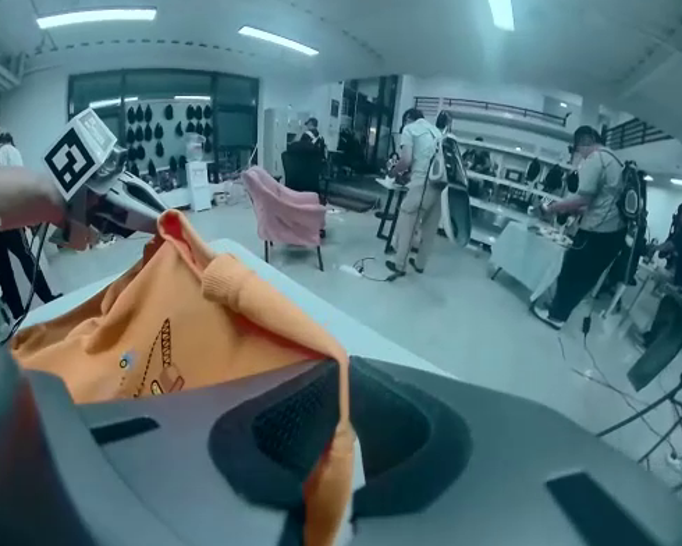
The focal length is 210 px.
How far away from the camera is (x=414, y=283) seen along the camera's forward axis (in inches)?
72.93

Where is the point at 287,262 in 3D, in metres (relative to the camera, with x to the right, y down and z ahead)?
(-0.521, -0.098, 2.004)

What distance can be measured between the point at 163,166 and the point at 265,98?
236.7cm

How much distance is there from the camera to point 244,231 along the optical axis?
2.588 metres

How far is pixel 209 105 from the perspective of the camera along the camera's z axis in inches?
112.75

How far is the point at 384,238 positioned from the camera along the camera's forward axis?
8.667ft

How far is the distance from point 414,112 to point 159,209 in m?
1.967

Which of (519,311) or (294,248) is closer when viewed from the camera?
(519,311)

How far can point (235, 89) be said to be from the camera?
119.39 inches

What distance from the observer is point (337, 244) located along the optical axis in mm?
2401

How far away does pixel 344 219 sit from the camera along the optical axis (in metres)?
3.212

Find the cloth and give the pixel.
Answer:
(327, 489)

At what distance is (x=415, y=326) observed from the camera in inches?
55.65

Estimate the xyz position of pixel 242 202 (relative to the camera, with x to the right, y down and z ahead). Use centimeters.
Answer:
(-191.2, -134.0, 372.4)

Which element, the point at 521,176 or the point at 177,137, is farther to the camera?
the point at 177,137

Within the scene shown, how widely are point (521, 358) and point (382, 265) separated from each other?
1.426m

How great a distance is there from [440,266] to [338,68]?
4062mm
